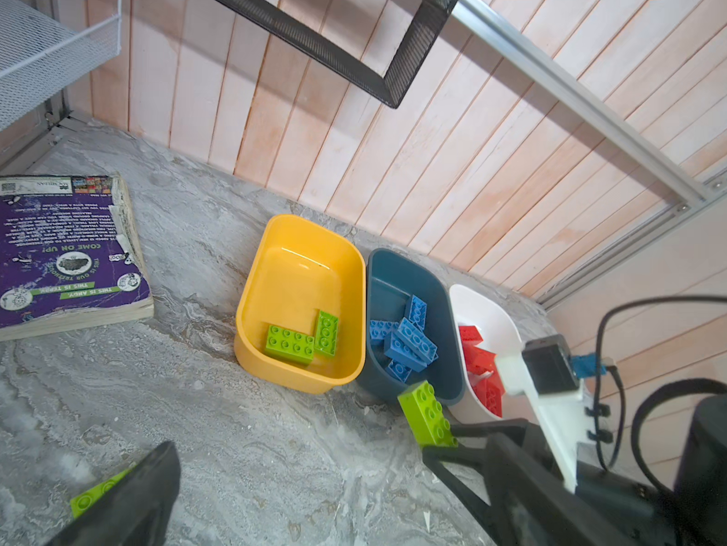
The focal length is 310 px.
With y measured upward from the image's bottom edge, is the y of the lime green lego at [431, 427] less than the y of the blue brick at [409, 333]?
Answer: yes
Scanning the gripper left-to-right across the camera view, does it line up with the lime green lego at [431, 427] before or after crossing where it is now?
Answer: after
